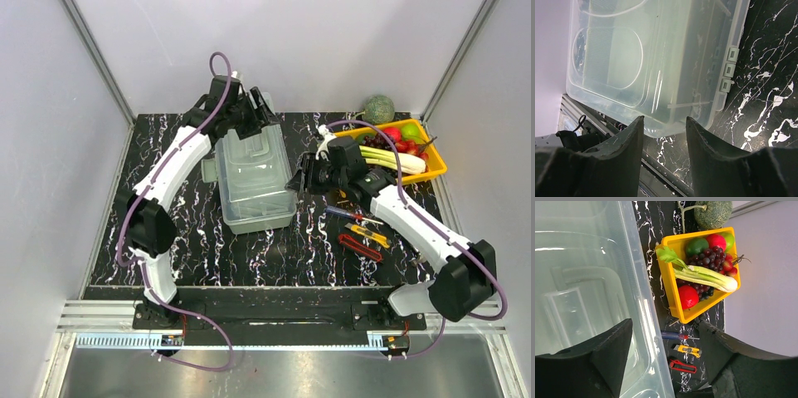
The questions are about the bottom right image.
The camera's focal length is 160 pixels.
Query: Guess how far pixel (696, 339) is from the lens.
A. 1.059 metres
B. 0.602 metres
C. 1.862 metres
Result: B
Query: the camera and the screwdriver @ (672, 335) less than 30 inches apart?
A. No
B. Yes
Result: B
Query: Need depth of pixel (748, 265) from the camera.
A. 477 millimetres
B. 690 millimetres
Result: B
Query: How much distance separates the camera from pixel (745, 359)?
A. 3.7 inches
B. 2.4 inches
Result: B
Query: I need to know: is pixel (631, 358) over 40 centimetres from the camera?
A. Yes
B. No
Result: B
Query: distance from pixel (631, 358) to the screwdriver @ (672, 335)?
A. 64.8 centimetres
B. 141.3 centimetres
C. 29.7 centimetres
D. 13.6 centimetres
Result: C
